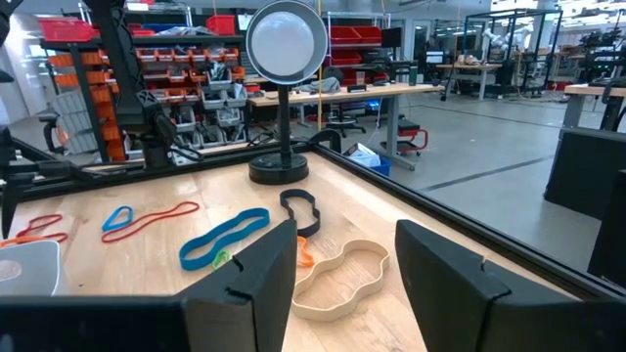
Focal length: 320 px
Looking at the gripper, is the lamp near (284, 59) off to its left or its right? left
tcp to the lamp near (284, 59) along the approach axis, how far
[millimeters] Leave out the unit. 426
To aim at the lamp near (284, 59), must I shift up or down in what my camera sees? up
